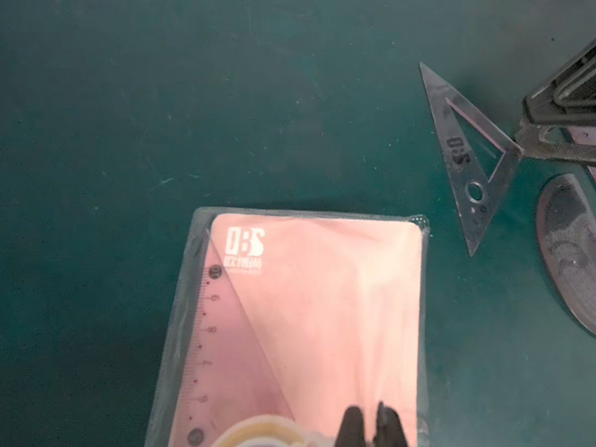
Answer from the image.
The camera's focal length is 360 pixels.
Which is at a greater distance from the camera, the tabletop at (78, 80) or point (427, 431)? Format: JSON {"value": "tabletop at (78, 80)"}
Does point (23, 117) appear deeper in the image than the triangle at (459, 159)? Format: JSON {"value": false}
farther from camera: point (30, 137) or point (89, 4)? Format: JSON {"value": "point (89, 4)"}
How far off is point (160, 332) from whoever took this picture, in inches? Round it. Format: JSON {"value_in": 5}
Find the depth of point (276, 385). Use inches. Round it. Format: JSON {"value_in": 5}
So how far is the tabletop at (78, 80) from the triangle at (459, 159), in inches? Round it. Format: JSON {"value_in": 7}
Guess how far point (551, 446) is from the lens. Use inches. Round it. Format: JSON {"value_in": 5}
